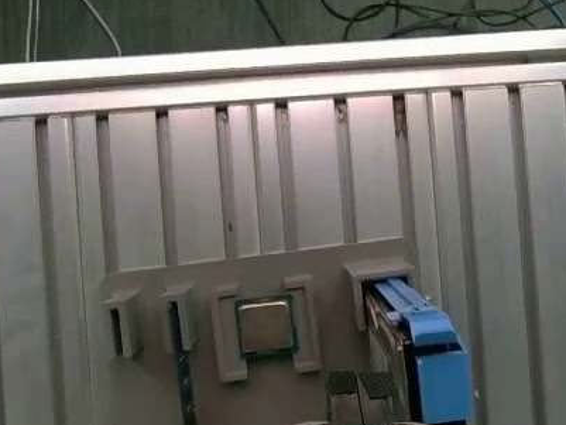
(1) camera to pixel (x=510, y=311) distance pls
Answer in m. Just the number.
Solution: 0.375
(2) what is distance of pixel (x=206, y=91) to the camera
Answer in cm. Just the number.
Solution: 37.6
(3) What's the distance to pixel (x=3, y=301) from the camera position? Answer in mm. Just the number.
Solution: 383
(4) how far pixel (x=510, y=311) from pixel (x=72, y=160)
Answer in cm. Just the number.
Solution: 31.2
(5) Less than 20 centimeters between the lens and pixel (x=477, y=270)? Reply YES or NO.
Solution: NO
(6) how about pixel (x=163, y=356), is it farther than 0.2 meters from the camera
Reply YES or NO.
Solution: YES
